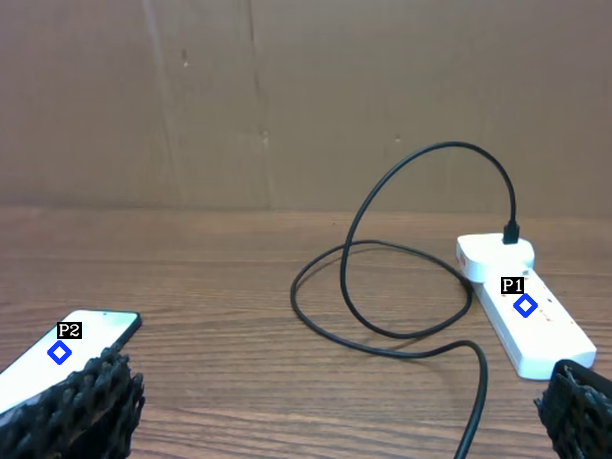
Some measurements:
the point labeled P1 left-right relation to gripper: right
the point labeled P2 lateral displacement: left: 25.2 cm
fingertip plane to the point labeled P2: 20.4 cm
